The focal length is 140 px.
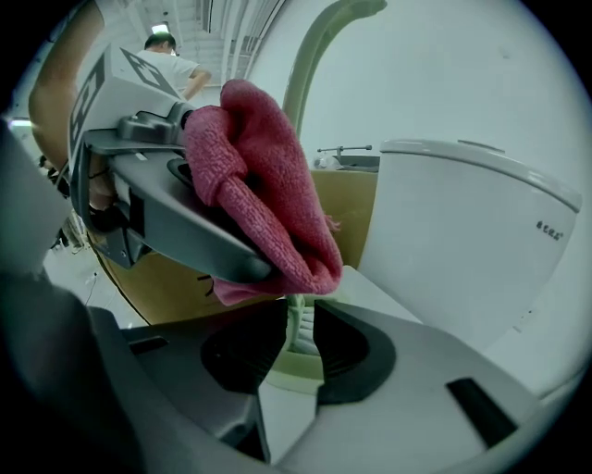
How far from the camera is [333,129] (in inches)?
23.43

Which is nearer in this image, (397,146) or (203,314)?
(397,146)

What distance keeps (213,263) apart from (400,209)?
303 millimetres

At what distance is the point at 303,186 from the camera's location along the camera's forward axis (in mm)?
68

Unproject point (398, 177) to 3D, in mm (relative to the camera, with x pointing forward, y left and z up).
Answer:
(222, -193, 109)

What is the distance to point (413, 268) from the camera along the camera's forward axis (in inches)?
8.74

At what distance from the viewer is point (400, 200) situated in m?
0.23

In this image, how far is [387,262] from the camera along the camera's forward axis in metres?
0.28

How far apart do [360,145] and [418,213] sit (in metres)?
0.45

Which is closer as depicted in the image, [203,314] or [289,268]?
[289,268]

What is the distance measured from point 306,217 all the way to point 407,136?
0.53 metres

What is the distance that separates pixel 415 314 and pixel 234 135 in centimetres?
38.6

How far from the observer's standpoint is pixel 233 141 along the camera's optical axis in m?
0.06

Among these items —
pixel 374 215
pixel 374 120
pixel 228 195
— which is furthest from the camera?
pixel 374 120

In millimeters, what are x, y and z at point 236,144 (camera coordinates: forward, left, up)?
(62, 32, 46)

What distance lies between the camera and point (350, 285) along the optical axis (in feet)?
0.94

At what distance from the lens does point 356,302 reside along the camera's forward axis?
9.74 inches
